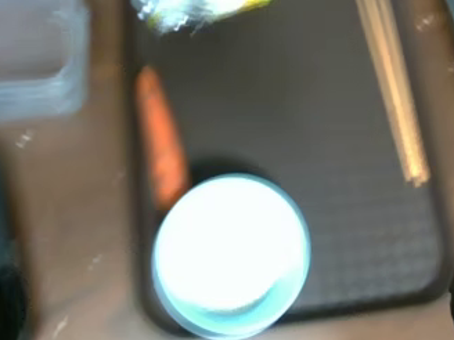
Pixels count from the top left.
1. Estimate the distance between the fingertips and the light blue cup @ x=231, y=245.
The light blue cup @ x=231, y=245 is located 11.9 in from the end effector's fingertips.
